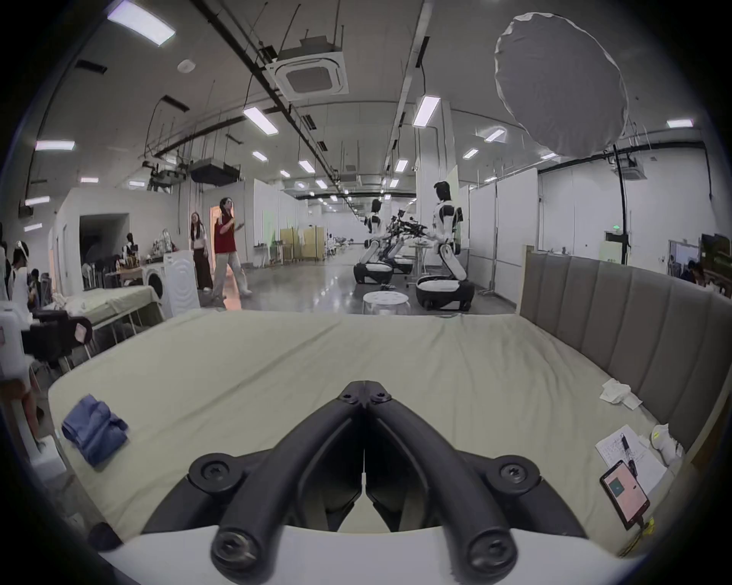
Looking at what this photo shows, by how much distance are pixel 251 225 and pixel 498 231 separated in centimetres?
691.1

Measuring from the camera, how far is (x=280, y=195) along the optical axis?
24.293 feet

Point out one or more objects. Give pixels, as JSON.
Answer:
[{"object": "shirt", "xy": [95, 430]}, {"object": "grey headboard", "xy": [618, 316]}]

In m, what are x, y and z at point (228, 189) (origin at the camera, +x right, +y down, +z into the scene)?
(-4.850, -3.636, 6.042)

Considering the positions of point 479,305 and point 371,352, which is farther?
point 479,305

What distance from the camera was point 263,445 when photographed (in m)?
0.321

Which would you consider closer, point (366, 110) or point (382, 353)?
point (382, 353)

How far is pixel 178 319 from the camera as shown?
93.1 centimetres

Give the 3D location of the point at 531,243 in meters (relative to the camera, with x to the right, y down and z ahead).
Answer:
(1.981, -0.594, 2.052)

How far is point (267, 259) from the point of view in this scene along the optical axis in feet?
23.070

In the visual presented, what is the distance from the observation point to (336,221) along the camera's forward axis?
7.737 meters

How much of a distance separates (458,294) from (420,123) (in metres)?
3.866

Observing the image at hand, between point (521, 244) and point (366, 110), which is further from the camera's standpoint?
point (366, 110)

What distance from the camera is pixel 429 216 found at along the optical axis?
551.8 cm

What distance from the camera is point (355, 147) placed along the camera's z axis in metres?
7.423

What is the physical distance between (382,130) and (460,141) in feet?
9.356

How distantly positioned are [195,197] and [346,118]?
595.5 cm

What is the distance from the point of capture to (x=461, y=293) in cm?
235.9
